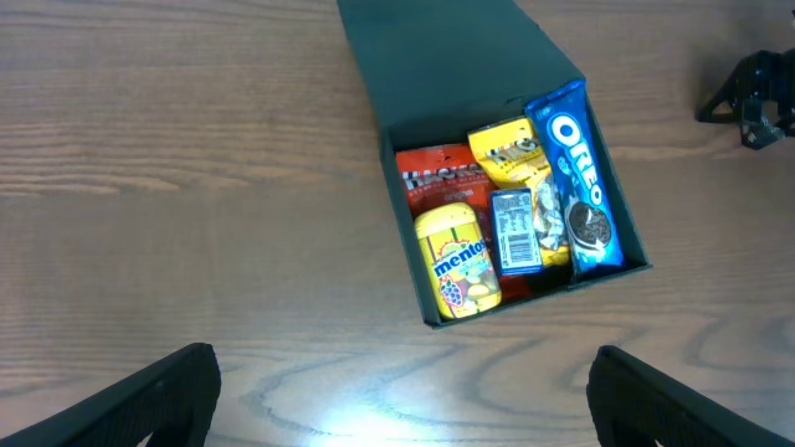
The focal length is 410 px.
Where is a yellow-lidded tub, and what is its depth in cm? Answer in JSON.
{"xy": [460, 266], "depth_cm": 32.8}
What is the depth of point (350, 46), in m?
0.448
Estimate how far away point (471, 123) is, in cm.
39.4
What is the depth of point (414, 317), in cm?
40.7
